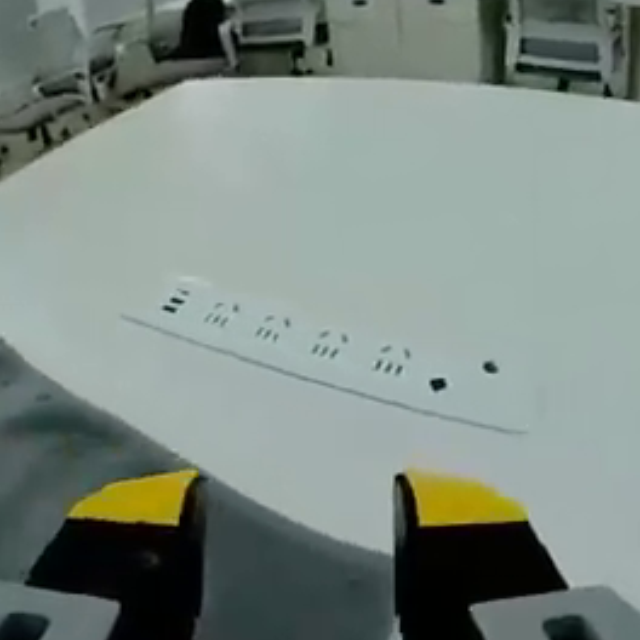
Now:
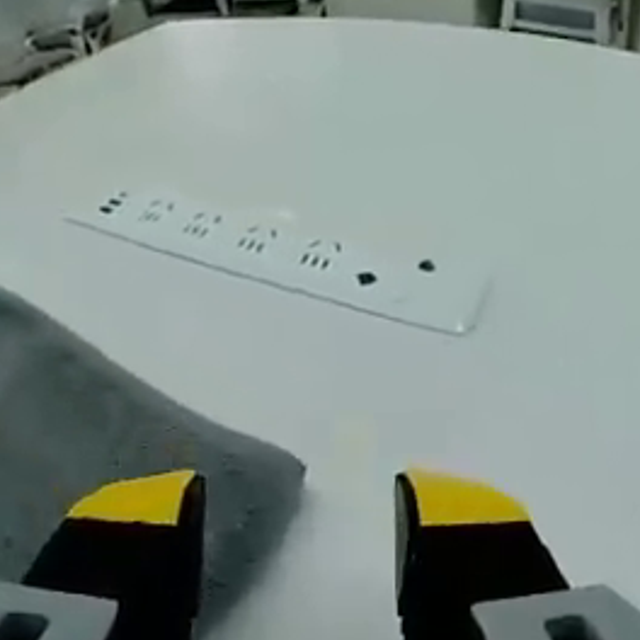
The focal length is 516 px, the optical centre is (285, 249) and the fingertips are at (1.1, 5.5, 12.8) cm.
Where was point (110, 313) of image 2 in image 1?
[191, 425]
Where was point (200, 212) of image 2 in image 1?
[268, 315]
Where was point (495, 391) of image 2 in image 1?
[557, 487]
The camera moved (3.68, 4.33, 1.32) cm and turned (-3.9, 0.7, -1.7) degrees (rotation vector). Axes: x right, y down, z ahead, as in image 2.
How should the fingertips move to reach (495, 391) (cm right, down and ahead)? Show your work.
Same point in image 1: (557, 487)
Lens distortion: too large to triangulate
Depth: about 19.9 cm
Right of the camera: about 8.9 cm
Down from the camera: about 6.0 cm
Offset = (right, down, depth) - fingertips = (8.9, 6.0, 19.9) - (1.1, 5.5, 12.8) = (7.8, 0.5, 7.1) cm
Between the fingers? no
